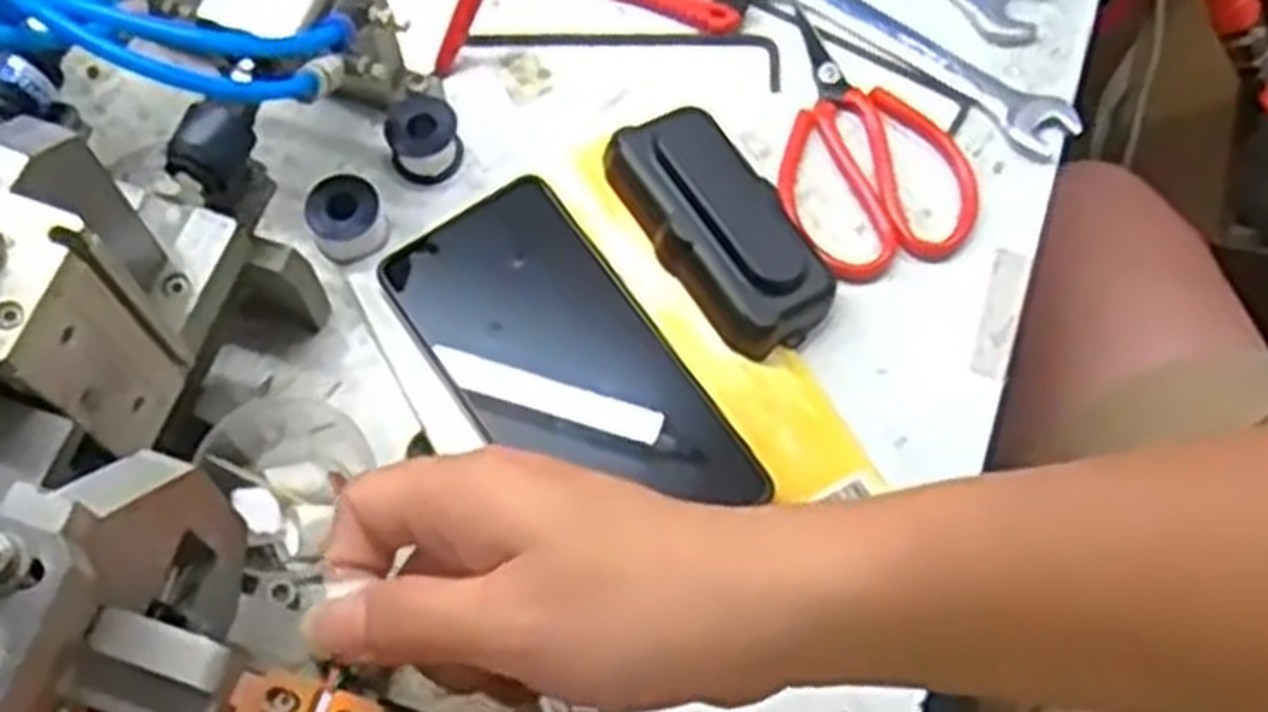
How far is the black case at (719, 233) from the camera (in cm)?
51.5
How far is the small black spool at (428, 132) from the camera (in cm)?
53.8
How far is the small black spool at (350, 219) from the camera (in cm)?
52.1
